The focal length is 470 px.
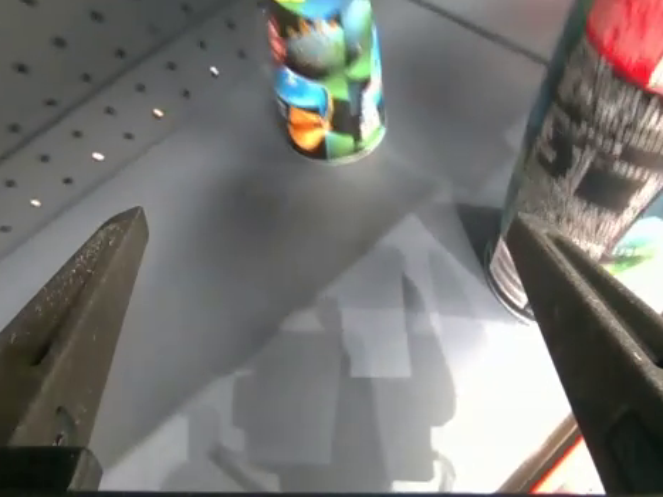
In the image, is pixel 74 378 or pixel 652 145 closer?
pixel 74 378

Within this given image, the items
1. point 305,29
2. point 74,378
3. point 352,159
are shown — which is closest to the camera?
point 74,378

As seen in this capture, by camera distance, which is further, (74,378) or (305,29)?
(305,29)

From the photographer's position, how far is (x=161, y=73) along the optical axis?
11.73 inches

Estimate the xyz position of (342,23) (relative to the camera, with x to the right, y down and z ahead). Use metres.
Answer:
(0.005, -0.100, 0.209)

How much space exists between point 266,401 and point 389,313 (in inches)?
3.02

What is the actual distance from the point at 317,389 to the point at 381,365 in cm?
3.4

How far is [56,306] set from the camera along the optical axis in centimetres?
8.4

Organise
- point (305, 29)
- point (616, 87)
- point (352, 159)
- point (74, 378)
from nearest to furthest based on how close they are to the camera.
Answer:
1. point (74, 378)
2. point (616, 87)
3. point (305, 29)
4. point (352, 159)

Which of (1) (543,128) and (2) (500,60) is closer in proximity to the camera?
(1) (543,128)

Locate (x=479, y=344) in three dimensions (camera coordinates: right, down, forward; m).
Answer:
(0.071, 0.046, 0.233)

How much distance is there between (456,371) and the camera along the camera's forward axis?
22.8 cm

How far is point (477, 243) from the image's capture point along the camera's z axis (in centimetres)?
25.9

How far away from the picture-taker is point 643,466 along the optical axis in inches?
3.12

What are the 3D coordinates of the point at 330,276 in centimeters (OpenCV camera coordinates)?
(-0.1, 1.5, 25.8)

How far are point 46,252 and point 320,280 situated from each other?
18.4 centimetres

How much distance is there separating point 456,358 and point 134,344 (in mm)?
170

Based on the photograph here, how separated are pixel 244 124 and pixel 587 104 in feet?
0.755

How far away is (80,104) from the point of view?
0.898 feet

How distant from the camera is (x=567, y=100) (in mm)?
141

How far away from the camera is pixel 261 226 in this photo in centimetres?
27.8

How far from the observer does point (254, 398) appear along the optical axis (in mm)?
230

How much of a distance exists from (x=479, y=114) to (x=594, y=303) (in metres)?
0.230
